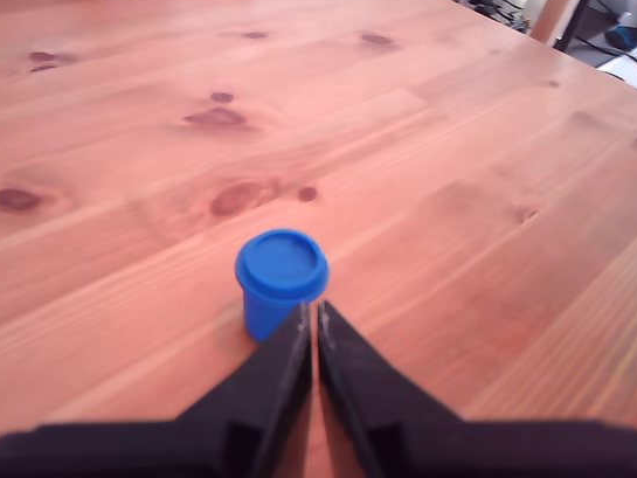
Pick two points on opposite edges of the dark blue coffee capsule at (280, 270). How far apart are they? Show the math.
Actual span ≈ 3.7 cm
Endpoints: (243, 302), (316, 242)
Apparent span = √((316 - 243)² + (302 - 242)²) = 94 px
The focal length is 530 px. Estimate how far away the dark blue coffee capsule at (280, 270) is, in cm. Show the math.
Distance from the camera = focal length · actual span / apparent span = 530 · 3.7 / 94 = 20.9 cm
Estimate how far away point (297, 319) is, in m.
0.116
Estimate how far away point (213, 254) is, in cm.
25.6
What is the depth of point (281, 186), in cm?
30.3
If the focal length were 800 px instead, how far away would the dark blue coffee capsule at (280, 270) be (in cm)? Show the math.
Distance from the camera = focal length · actual span / apparent span = 800 · 3.7 / 94 = 31.5 cm
